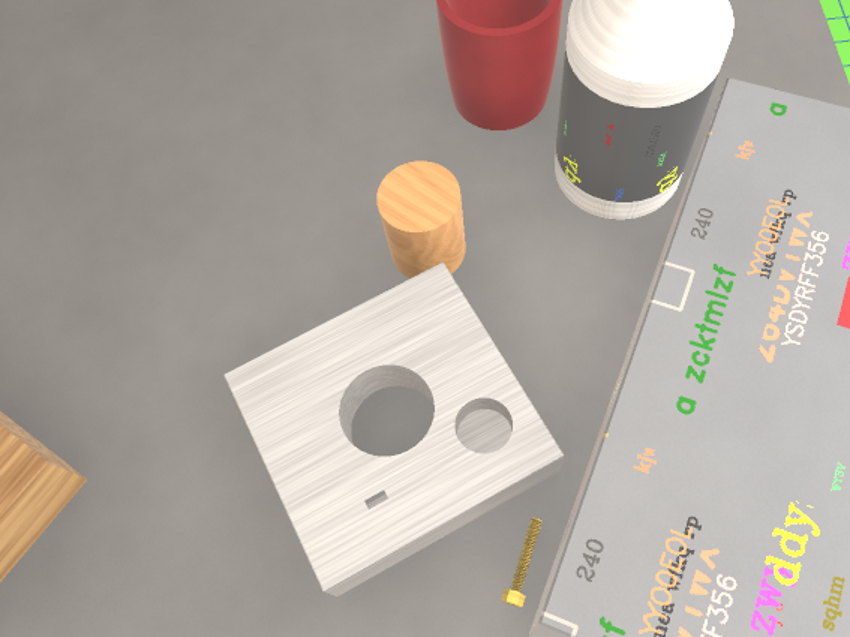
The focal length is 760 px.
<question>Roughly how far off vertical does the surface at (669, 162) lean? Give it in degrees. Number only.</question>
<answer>0</answer>
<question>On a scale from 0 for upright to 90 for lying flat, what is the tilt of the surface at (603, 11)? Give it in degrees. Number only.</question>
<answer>35</answer>
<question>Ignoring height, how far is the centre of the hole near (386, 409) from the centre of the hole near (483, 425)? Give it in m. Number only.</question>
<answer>0.041</answer>
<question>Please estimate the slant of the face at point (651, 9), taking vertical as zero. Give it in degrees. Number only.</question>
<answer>35</answer>
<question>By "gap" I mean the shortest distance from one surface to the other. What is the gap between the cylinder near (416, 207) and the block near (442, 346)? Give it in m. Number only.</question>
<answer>0.006</answer>
